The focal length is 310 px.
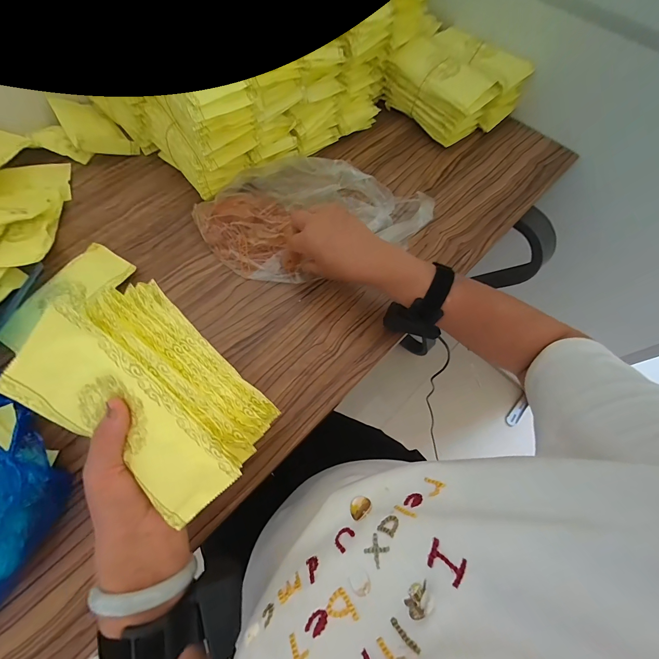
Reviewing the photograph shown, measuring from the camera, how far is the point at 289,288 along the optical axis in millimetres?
446

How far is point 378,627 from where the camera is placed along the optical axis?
0.191 metres

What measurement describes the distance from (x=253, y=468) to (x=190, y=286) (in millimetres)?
261

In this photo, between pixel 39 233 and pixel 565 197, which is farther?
pixel 565 197

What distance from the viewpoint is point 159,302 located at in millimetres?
286

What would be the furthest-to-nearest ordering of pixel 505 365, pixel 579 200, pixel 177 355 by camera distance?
pixel 579 200, pixel 505 365, pixel 177 355

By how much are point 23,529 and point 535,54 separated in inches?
41.72

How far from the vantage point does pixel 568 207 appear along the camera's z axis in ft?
1.783

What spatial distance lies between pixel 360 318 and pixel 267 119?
0.319 metres

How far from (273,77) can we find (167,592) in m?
0.561

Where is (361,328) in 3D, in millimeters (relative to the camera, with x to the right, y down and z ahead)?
(44, -2, 428)

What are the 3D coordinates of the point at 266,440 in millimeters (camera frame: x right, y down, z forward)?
(-73, 129, 364)

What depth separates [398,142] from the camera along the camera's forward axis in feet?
1.889

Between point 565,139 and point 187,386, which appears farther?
point 565,139

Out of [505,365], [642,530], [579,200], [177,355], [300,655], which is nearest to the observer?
[642,530]

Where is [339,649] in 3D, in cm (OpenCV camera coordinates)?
(0.6, 19.2, 18.9)

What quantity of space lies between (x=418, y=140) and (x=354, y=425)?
1.799ft

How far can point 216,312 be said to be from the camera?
430mm

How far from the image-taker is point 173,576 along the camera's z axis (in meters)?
0.247

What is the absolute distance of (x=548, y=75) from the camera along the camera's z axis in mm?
598

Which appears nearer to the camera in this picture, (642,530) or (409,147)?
(642,530)

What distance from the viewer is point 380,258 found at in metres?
0.344

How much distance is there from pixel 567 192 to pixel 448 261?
264mm
